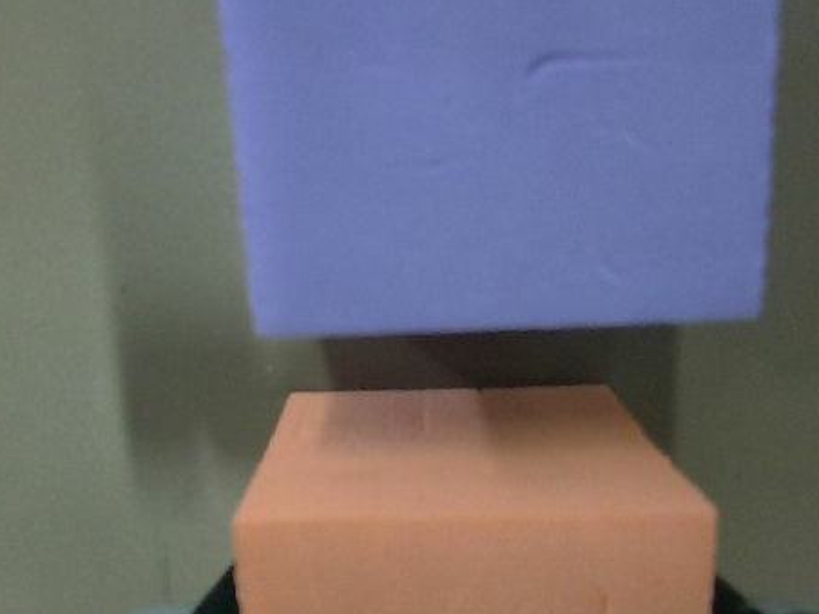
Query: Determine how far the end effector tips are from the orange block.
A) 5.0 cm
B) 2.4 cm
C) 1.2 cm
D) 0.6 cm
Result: A) 5.0 cm
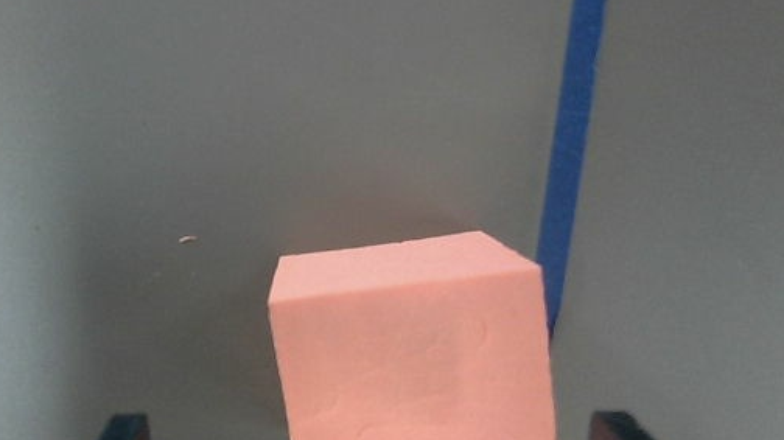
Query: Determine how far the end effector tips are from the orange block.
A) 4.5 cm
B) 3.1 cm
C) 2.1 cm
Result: A) 4.5 cm
